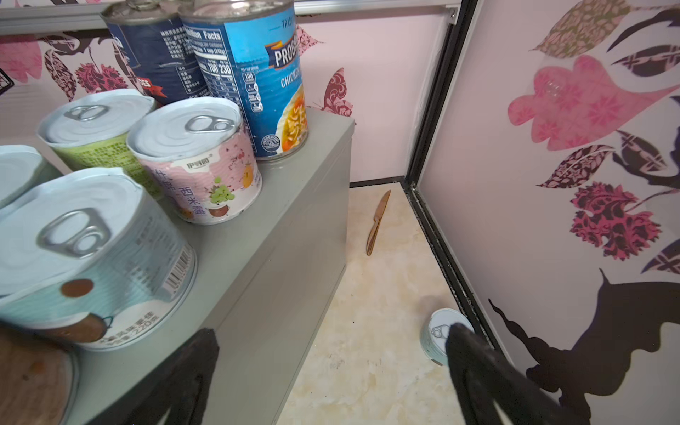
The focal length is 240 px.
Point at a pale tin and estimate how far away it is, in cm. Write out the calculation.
Location: (434, 342)
Endpoints: (426, 355), (460, 312)
Apparent size = sqrt((460 - 426)^2 + (355 - 312)^2) = 55 px
Physical size: about 9.2 cm
Depth = focal length * physical size / apparent size = 240 * 9.2 / 55 = 40.1 cm
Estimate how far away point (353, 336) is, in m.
0.453
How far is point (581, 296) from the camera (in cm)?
32.4
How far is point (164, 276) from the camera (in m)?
0.134
